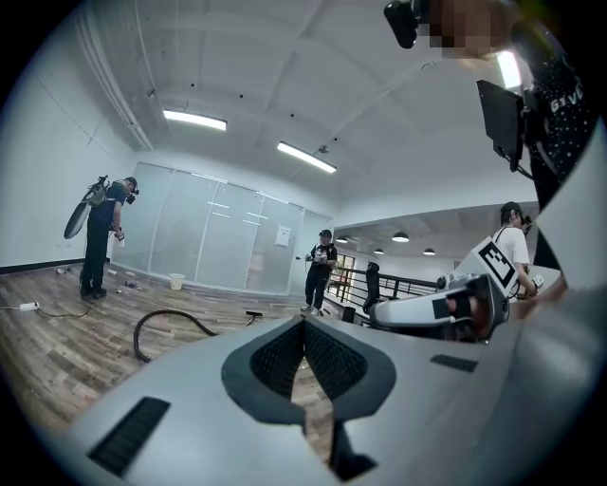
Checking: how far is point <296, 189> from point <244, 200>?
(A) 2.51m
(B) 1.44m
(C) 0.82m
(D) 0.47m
(B)
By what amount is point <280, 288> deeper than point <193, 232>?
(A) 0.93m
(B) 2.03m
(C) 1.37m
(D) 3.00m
(A)
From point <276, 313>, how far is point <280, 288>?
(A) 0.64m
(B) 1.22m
(B)
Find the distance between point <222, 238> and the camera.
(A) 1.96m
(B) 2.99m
(B)
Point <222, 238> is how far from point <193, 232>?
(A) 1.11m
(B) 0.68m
(B)
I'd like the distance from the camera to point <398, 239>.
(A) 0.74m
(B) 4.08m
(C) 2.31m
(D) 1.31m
(B)
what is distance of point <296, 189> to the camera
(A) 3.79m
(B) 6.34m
(A)
